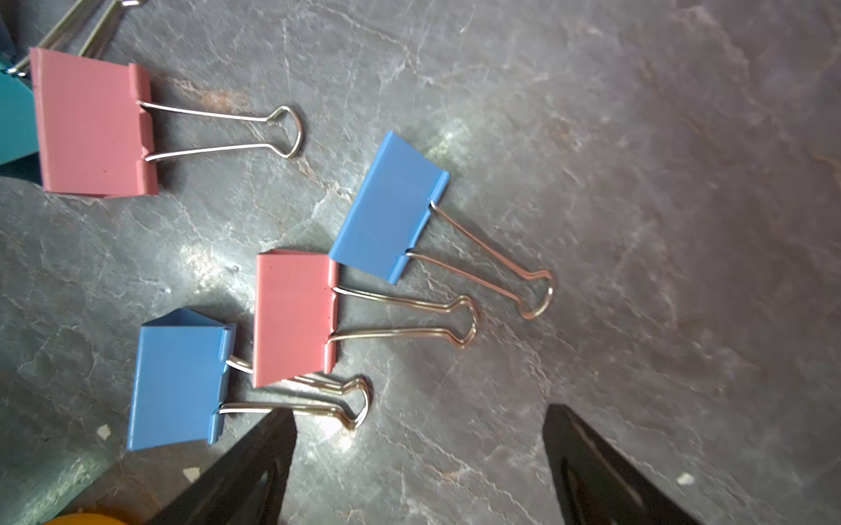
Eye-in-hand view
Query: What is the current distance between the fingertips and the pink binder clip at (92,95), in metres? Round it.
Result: Around 0.18 metres to the pink binder clip at (92,95).
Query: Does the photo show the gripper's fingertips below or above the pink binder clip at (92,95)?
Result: In the photo, the gripper's fingertips are below the pink binder clip at (92,95).
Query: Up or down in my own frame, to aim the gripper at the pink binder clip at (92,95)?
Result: In gripper coordinates, pointing straight at the pink binder clip at (92,95) requires the gripper to move up.
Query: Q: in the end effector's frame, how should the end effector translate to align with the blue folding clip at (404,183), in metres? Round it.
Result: 0.01 metres to the left and 0.06 metres up.
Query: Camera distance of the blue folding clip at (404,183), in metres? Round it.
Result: Close to 0.12 metres.
